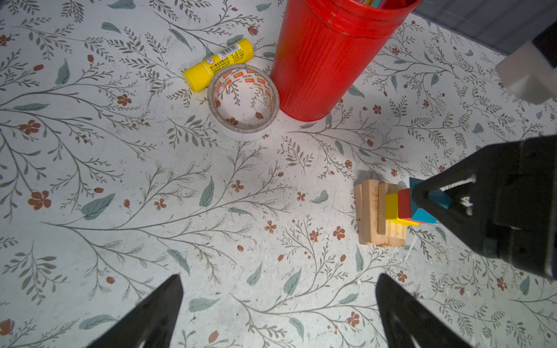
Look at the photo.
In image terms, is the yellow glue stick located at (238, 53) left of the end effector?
yes
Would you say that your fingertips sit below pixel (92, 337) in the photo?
no
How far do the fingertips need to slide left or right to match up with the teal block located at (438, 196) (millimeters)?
right by 147 mm
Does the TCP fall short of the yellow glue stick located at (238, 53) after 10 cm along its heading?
yes
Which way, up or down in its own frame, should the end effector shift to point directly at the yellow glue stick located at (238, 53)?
up
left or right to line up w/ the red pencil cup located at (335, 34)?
right
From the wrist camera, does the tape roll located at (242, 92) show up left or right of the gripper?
left
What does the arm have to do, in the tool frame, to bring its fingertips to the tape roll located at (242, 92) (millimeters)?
left by 48 mm, up by 60 mm and forward by 234 mm
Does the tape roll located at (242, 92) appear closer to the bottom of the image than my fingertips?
no
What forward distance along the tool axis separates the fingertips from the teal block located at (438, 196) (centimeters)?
8.9 cm
